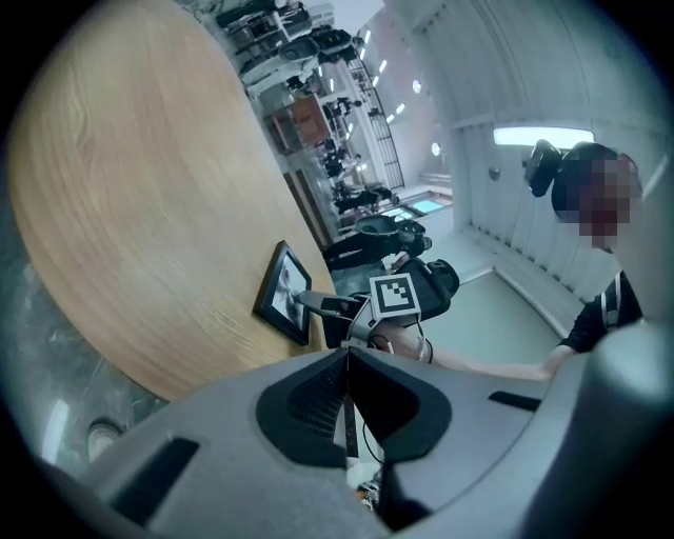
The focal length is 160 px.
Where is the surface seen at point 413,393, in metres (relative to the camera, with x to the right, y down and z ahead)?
(0.031, 0.051, 0.054)

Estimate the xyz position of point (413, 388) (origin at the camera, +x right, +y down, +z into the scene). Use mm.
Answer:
(31, 50, 55)

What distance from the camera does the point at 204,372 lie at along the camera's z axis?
0.351 feet

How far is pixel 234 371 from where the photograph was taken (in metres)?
0.13

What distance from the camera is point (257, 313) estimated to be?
0.19m

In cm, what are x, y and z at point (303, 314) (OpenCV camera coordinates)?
(-6.8, 8.1, 28.8)

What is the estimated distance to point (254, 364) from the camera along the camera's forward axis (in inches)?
6.30

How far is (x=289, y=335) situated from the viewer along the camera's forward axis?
0.780 feet

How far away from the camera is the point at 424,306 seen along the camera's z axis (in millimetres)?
838

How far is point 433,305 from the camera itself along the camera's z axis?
829 mm

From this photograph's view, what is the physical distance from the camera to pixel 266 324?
0.21m

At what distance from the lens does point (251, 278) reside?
0.20 meters
